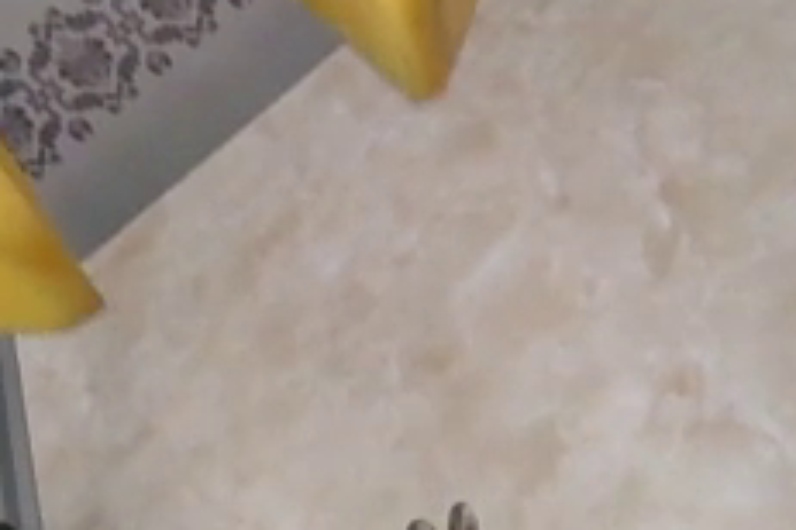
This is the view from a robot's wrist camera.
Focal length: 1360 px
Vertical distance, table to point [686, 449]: 0.0 inches
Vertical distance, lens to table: 12.9 inches
